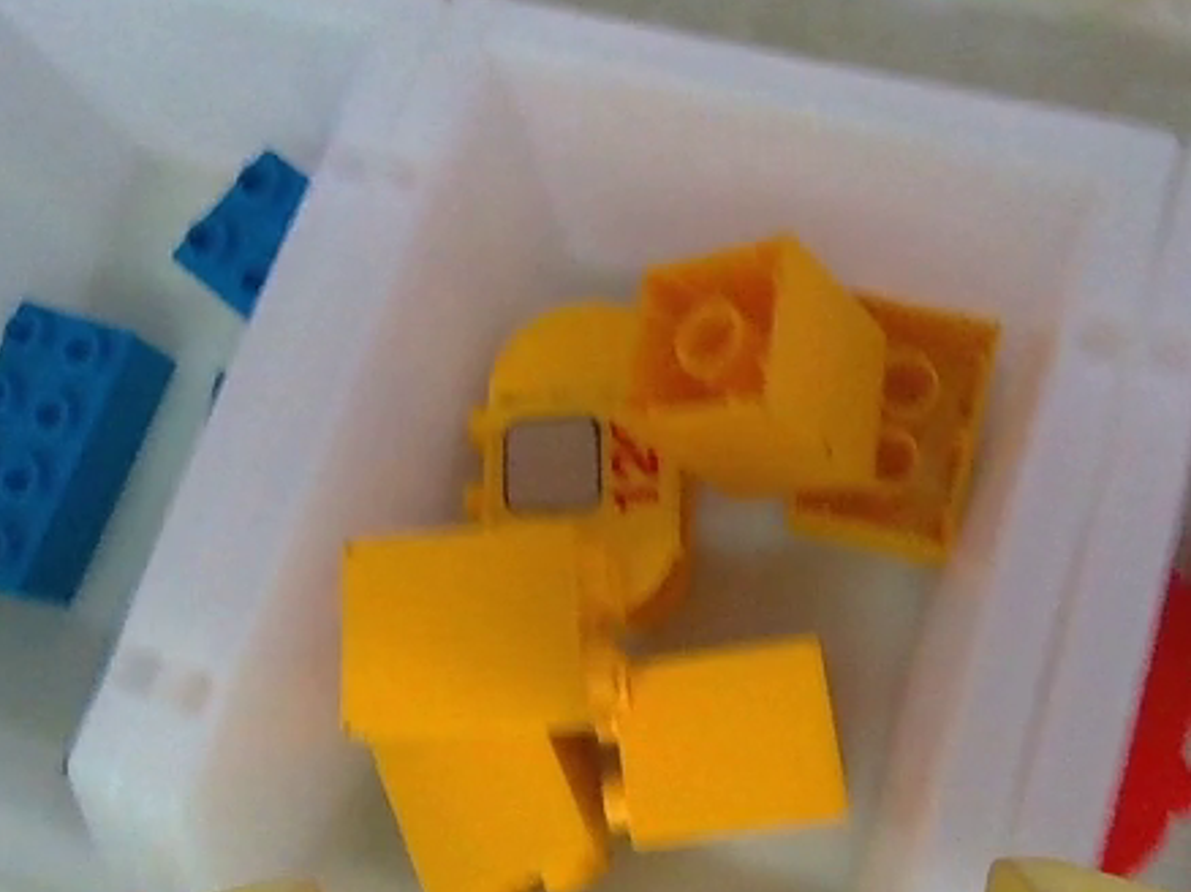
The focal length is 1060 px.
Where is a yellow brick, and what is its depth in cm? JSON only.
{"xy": [762, 360], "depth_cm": 17.8}
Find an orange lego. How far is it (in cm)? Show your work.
Pixel: (906, 515)
Opposite edges: (868, 544), (926, 309)
Apparent size = √((926 − 868)² + (544 − 309)²) = 242 px
Real size ≈ 4.8 cm
Distance from the camera = focal length × real size / apparent size = 1060 × 4.8 / 242 = 21.0 cm
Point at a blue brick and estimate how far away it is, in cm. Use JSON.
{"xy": [36, 463], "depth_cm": 23.5}
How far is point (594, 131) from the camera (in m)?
0.191
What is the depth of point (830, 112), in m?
0.165
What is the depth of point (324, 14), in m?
0.185
